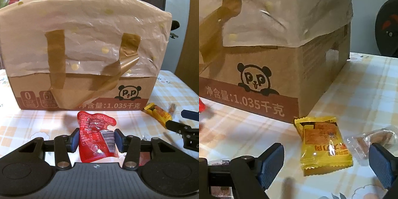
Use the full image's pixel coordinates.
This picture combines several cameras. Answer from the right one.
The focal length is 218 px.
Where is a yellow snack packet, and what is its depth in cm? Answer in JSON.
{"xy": [325, 144], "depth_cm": 18.8}
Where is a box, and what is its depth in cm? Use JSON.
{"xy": [258, 18], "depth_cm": 18.3}
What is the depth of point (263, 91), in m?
0.226
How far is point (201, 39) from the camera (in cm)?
18.7
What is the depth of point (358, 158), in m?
0.187
